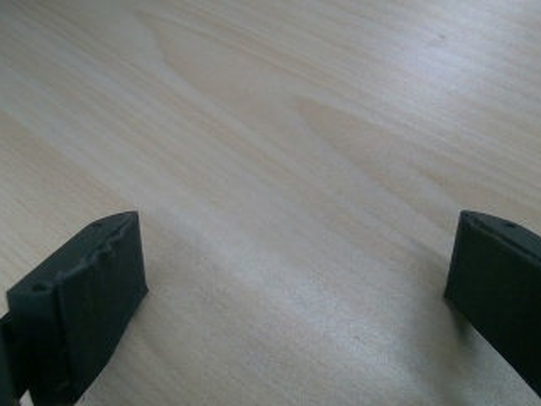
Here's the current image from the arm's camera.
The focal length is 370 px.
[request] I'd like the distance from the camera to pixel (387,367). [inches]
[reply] I'd say 3.6 inches.
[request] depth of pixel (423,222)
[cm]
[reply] I'd say 11.2 centimeters.
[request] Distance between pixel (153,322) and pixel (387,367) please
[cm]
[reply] ~6.1 centimeters
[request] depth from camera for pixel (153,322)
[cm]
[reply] I'd say 9.6 centimeters.
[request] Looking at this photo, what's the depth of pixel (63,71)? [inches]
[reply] 5.5 inches, roughly.
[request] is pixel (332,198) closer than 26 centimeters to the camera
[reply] Yes.
